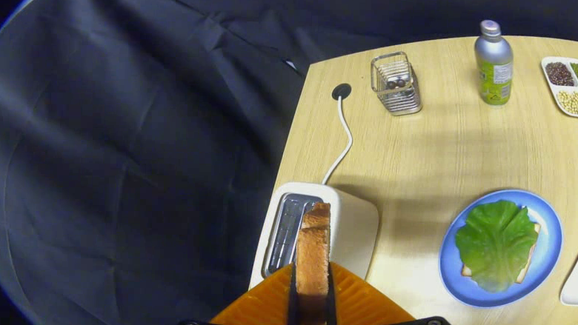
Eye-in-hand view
Prompt: I need to know: is the spot at pixel 342,315 nearer the camera than the spot at pixel 160,80 is?
Response: Yes

Prompt: I need to know: is the metal bottle seen at 493,63 nearer the camera than the spot at pixel 470,124 is?
Response: Yes

Prompt: I need to know: is the wooden table seen at 461,142 nearer the camera than the green lettuce leaf seen at 496,243 is?
Response: No

Prompt: I need to know: is the white toaster seen at 350,228 nearer the camera than the spot at pixel 402,132 is?
Response: Yes

Prompt: I need to know: is the spot at pixel 144,126 nearer the camera than the spot at pixel 270,47 is?
Response: Yes

